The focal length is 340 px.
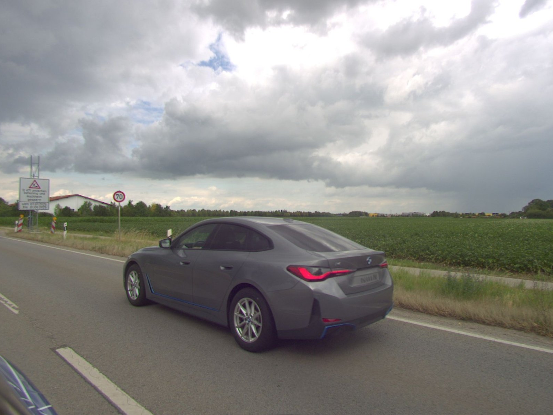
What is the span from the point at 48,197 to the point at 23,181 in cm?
204

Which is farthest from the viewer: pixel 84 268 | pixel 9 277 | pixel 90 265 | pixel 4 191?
pixel 4 191

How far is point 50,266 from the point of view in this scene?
35.6ft

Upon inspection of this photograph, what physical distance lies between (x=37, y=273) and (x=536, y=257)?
14862 mm

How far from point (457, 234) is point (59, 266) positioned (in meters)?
22.1

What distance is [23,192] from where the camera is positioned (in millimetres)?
28190

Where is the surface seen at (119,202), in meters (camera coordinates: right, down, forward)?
(-8.10, -0.24, 18.26)

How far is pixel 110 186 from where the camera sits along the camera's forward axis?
18326mm

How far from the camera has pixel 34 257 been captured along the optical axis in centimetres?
1339

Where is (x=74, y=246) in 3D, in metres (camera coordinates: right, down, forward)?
(-9.78, 1.81, 17.19)

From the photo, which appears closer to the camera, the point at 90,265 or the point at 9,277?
the point at 9,277

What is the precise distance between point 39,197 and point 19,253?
1661cm

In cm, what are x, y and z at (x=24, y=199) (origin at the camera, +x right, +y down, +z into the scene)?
(-1998, -60, 2821)

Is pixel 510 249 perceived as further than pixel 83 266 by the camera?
Yes

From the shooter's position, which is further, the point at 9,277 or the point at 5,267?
the point at 5,267

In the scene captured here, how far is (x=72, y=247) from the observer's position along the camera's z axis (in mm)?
17233

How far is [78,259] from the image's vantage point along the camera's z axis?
12.7 meters

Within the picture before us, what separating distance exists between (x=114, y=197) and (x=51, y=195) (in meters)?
15.3

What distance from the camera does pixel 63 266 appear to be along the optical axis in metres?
10.7

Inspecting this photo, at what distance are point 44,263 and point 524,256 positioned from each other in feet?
51.1

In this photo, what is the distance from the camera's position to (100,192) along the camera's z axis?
1784 cm

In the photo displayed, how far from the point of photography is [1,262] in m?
11.6

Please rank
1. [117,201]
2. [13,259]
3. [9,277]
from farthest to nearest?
1. [117,201]
2. [13,259]
3. [9,277]
